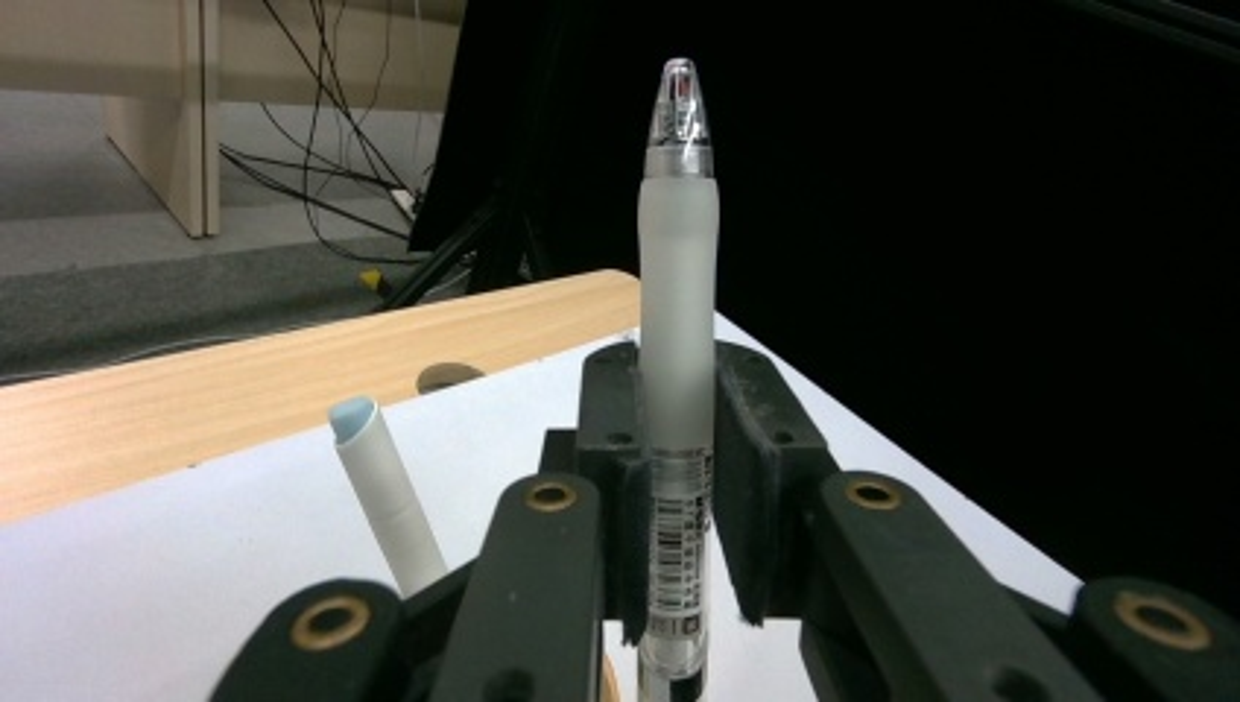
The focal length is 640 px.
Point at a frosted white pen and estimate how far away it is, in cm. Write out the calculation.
Position in the image: (375, 472)
Edges: (360, 505), (411, 483)
Size in pixels = √((411 − 360)² + (505 − 483)²) = 56 px
Actual size ≈ 1.3 cm
Distance from the camera = focal length × actual size ÷ size in pixels = 640 × 1.3 ÷ 56 = 14.9 cm
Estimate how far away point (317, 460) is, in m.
0.295
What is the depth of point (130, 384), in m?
0.317
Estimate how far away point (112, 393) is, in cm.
31.0
